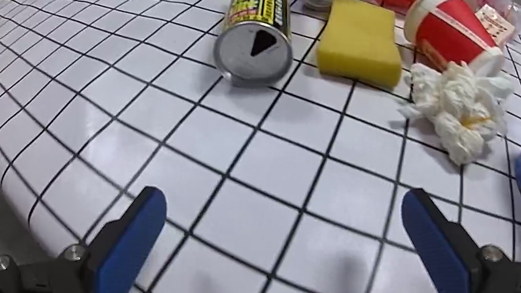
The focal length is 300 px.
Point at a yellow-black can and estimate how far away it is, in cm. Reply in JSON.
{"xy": [257, 23], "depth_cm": 17.8}
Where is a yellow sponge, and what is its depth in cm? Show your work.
Position in the image: (359, 42)
Edge pixels: (322, 32), (399, 52)
Size in the image = √((399 - 322)² + (52 - 32)²) = 80 px
Physical size ≈ 6.2 cm
Depth = focal length · physical size / size in the image = 300 · 6.2 / 80 = 23.2 cm
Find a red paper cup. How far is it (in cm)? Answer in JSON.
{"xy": [450, 30], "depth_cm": 20.8}
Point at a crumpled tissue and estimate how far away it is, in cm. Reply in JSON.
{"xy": [459, 110], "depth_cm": 16.9}
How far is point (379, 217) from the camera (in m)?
0.15
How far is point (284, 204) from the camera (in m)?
0.15
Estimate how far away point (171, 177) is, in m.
0.15
